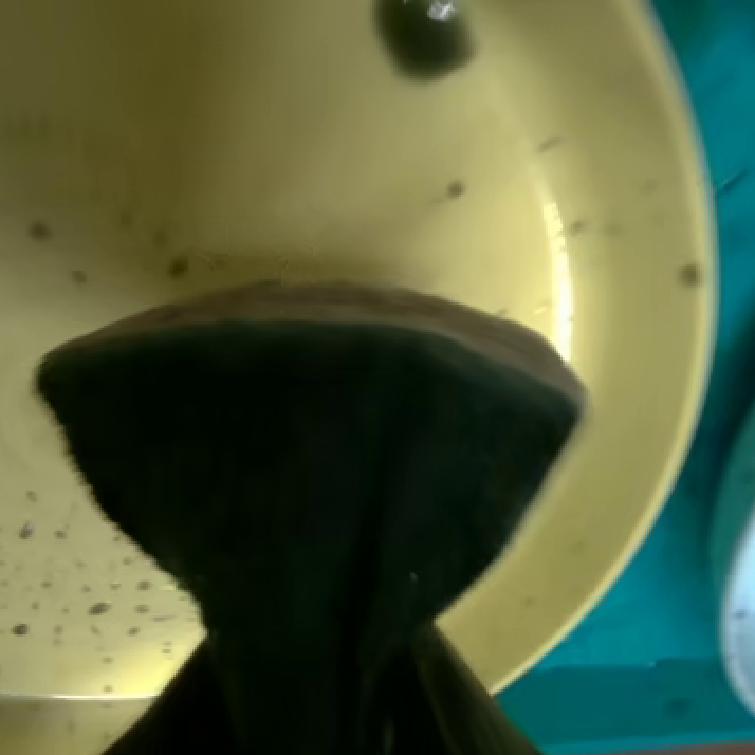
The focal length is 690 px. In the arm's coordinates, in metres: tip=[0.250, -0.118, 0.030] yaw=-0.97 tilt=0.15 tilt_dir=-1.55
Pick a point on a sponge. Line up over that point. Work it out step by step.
Sponge: at (314, 476)
Going straight down, the gripper lands at: (297, 472)
Offset right in the image ≈ -0.001 m
Offset up in the image ≈ 0.031 m
Image right, in the arm's axes = (cos(yaw), sin(yaw)) = (cos(-0.97), sin(-0.97)) = (0.565, -0.825)
Image up, in the arm's axes = (-sin(yaw), cos(yaw)) = (0.825, 0.565)
Move = offset right × image right + offset up × image up = -0.001 × (0.565, -0.825) + 0.031 × (0.825, 0.565) = (0.025, 0.018) m
Goal = tip + move = (0.250, -0.118) + (0.025, 0.018) = (0.275, -0.100) m
Distance to move = √(0.025² + 0.018²) = 0.031 m
Lined up before the move (within 0.02 m)? 0.031 ≥ 0.02, so no
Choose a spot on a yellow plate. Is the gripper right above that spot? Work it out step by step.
Yellow plate: at (176, 172)
Going straight down, the gripper lands at: (297, 472)
Offset right in the image ≈ -0.016 m
Offset up in the image ≈ 0.055 m
Image right, in the arm's axes = (cos(yaw), sin(yaw)) = (cos(-0.97), sin(-0.97)) = (0.565, -0.825)
Image up, in the arm's axes = (-sin(yaw), cos(yaw)) = (0.825, 0.565)
Move = offset right × image right + offset up × image up = -0.016 × (0.565, -0.825) + 0.055 × (0.825, 0.565) = (0.036, 0.044) m
Goal = tip + move = (0.250, -0.118) + (0.036, 0.044) = (0.286, -0.074) m
Distance to move = √(0.036² + 0.044²) = 0.057 m
Lined up (within 0.02 m)? 0.057 ≥ 0.02, so no
